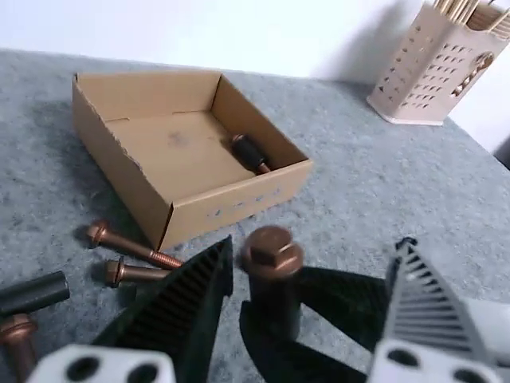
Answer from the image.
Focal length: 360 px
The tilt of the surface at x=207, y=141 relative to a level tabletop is 1 deg.
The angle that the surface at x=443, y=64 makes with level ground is 88 deg.
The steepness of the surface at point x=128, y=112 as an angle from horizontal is 87 deg.
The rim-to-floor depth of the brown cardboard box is 5.1 centimeters.
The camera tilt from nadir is 49 deg.
